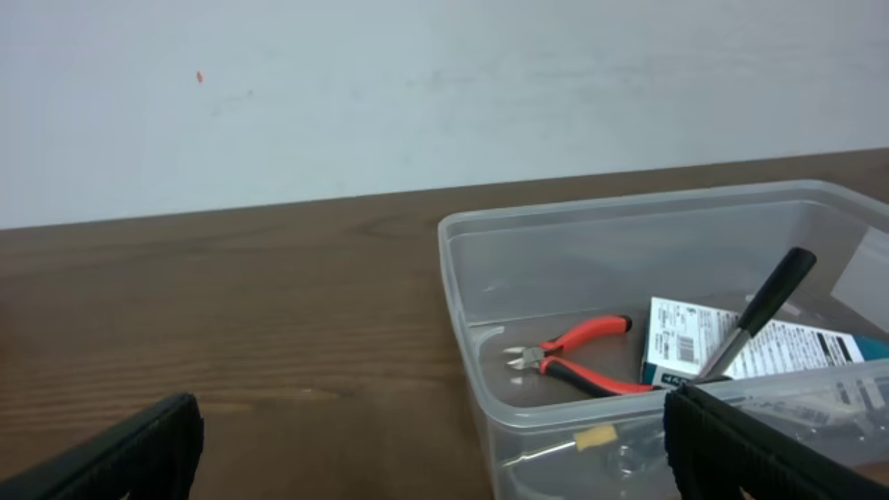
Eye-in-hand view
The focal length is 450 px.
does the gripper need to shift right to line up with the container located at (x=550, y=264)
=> Yes.
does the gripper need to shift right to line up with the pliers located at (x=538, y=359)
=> Yes.
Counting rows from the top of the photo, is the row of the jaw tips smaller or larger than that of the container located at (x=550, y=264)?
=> The row number is larger for the jaw tips.
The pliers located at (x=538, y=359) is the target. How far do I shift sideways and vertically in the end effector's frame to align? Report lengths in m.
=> To center the pliers located at (x=538, y=359) on the tool axis, the gripper moves 0.067 meters right and 0.147 meters down.
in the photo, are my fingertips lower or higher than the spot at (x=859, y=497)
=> The fingertips are higher in the photo.
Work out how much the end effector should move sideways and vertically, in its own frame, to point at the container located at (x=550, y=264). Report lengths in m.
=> The gripper should go 0.082 meters right and 0.097 meters down.
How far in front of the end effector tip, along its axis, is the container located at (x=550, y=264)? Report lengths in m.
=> Approx. 0.248 meters.
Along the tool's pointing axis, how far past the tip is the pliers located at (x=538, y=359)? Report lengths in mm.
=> Around 194 millimeters forward.
